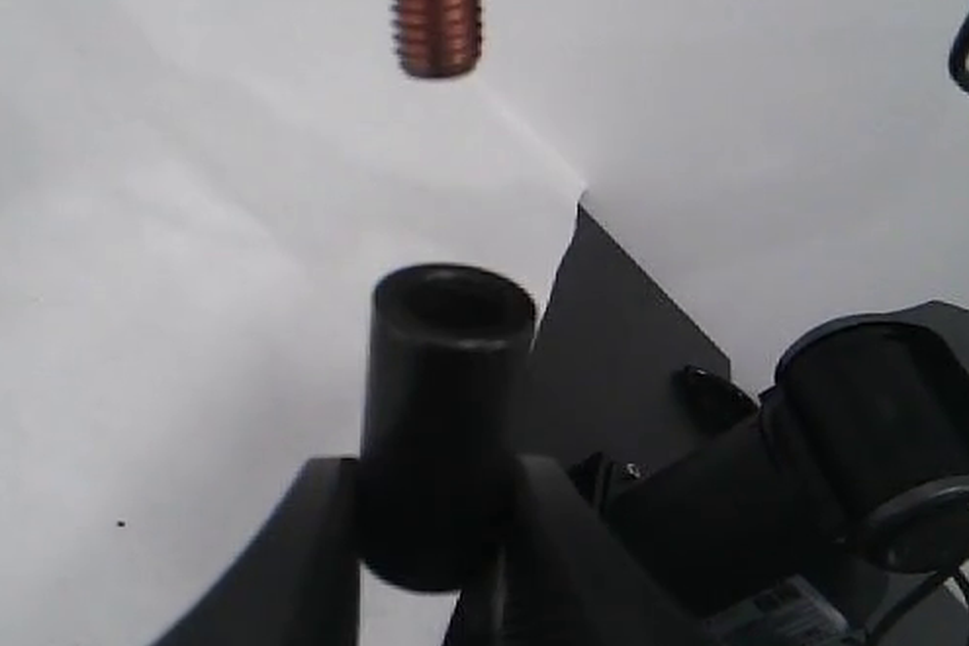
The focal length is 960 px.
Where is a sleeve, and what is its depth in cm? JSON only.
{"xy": [441, 425], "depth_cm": 10.0}
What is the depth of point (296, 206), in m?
0.44
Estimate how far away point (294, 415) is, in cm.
35.3
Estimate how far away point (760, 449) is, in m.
0.37
